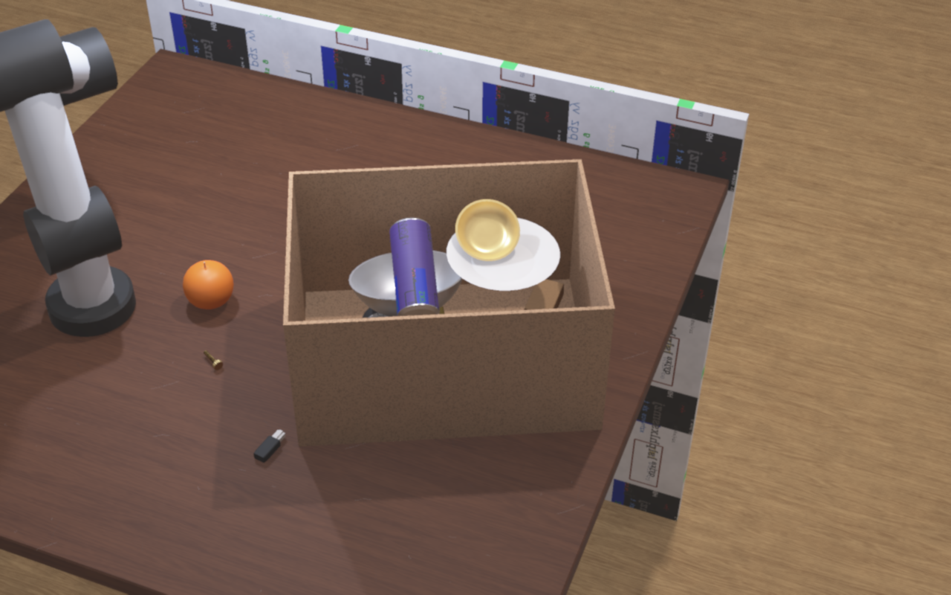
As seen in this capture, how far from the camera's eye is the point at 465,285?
1.98 metres

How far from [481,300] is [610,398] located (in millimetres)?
257

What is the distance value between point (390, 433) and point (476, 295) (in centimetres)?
30.1

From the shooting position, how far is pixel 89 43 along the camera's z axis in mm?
1910

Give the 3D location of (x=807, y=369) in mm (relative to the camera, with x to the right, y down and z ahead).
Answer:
(765, 165, 3095)

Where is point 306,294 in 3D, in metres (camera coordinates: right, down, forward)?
(-0.247, -0.005, 1.963)

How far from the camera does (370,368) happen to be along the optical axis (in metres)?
1.67

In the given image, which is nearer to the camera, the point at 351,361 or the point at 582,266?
the point at 351,361

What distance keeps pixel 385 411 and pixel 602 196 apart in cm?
60.9

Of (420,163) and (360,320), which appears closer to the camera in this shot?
(360,320)

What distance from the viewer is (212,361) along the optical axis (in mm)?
1855

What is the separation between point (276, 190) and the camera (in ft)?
7.04

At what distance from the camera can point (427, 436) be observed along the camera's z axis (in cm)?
175.9

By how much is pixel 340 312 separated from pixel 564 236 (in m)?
0.34

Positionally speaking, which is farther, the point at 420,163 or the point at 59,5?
the point at 59,5

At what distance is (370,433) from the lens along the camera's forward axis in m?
1.75

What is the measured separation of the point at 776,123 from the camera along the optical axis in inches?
149.77

